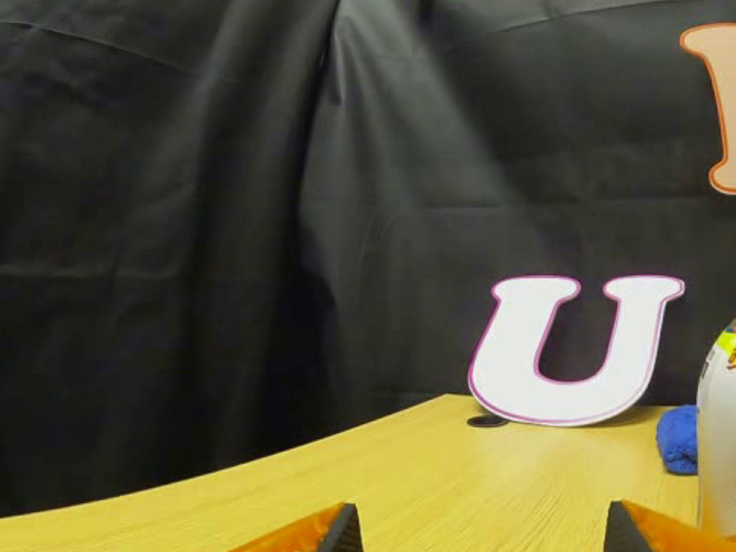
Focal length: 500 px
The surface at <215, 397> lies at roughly 31.5 inches from the camera.
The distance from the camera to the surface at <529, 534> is 11.7 inches.
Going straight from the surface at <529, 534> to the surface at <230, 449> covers 25.1 inches.
